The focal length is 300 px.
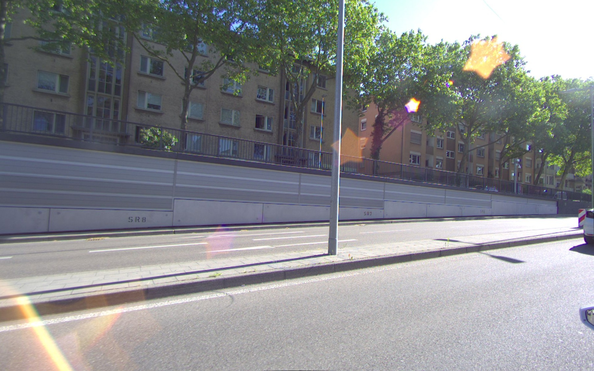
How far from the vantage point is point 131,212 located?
11.8m

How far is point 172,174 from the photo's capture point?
1261 centimetres

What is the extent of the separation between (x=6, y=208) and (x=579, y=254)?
1668 cm

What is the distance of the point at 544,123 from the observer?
30953 millimetres

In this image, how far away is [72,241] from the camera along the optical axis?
9418 millimetres

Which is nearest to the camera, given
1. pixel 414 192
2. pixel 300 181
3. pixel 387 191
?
pixel 300 181

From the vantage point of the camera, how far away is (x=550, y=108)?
33.4 m

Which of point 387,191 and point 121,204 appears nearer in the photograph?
point 121,204

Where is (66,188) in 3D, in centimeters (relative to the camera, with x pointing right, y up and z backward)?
(-826, -3, -1082)

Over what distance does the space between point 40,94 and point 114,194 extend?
1609cm

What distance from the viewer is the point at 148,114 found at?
24.6 m

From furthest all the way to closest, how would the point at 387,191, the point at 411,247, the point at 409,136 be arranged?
1. the point at 409,136
2. the point at 387,191
3. the point at 411,247

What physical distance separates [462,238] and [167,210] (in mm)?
10702

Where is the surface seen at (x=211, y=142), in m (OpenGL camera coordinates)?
(-7.83, 3.88, -27.11)

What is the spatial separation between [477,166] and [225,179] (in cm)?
4841

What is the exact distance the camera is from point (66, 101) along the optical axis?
21992mm

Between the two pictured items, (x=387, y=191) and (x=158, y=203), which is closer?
(x=158, y=203)

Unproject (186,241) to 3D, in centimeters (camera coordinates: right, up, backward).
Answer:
(-336, -154, -906)

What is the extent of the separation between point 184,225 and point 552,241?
1287 cm

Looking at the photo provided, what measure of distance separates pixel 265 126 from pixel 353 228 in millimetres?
18923

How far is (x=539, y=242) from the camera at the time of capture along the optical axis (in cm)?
889

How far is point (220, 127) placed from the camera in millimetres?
27541

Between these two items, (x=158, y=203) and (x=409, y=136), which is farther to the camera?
(x=409, y=136)
